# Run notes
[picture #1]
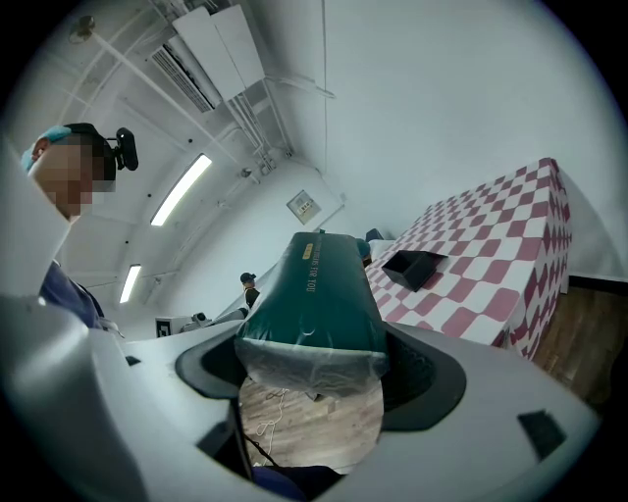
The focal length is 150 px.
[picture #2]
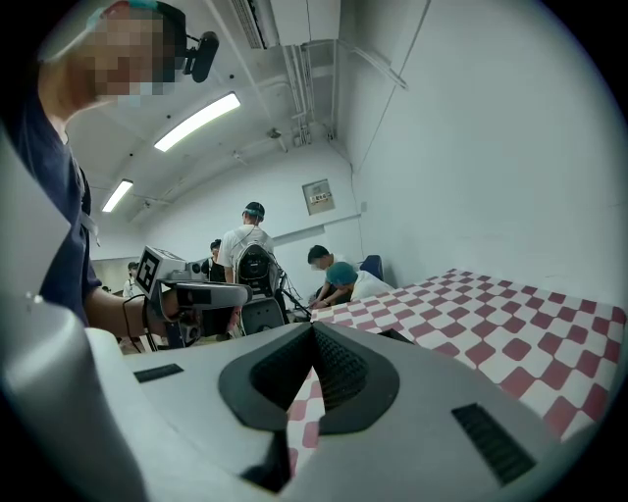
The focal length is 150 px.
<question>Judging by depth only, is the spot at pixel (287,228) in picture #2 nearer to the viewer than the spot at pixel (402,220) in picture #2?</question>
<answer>No.</answer>
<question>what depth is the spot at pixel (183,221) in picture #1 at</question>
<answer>2.3 metres.</answer>
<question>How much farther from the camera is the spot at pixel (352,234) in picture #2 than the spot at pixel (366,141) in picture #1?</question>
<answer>1.4 metres.</answer>
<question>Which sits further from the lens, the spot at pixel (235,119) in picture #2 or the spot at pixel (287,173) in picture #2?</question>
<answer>The spot at pixel (287,173) in picture #2.</answer>
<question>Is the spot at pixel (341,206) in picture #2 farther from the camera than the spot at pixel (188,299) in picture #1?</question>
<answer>No.</answer>
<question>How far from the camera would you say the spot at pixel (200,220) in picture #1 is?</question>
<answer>2.5 metres.</answer>
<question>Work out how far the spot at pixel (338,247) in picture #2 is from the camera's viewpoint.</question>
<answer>2.6 metres.</answer>
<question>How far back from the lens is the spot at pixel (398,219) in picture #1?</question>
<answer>1.7 metres.</answer>
